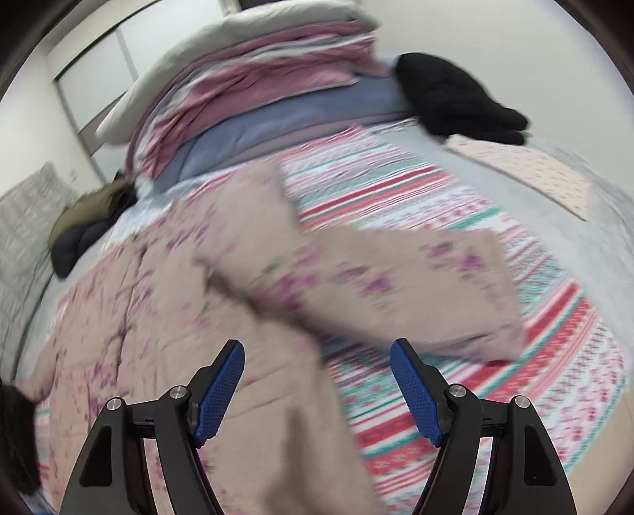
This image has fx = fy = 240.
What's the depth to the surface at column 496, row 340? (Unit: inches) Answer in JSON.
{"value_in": 6.0}
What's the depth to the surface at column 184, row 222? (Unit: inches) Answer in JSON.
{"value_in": 14.7}
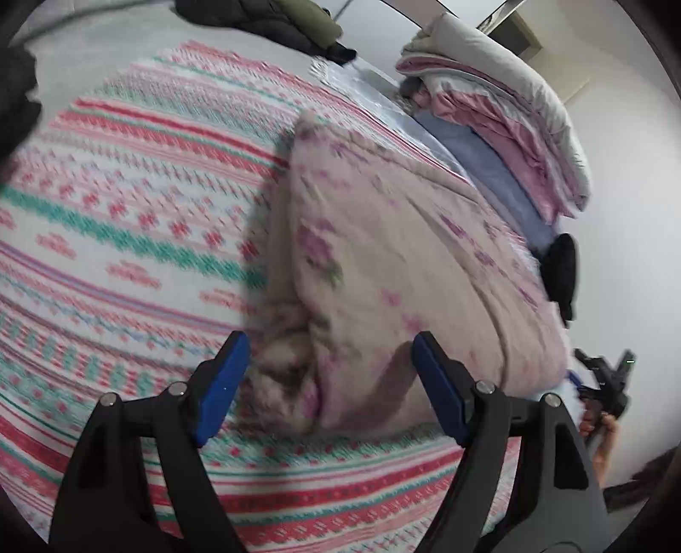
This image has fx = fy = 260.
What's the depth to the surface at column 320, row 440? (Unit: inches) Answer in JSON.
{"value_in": 5.4}
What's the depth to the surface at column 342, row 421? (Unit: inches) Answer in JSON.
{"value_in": 4.2}
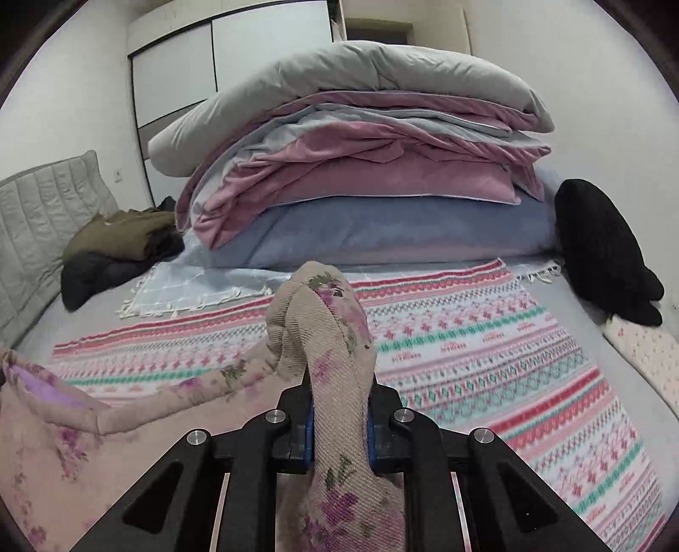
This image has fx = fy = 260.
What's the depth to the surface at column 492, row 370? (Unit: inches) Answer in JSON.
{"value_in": 11.1}
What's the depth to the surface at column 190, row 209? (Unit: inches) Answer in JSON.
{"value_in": 19.0}
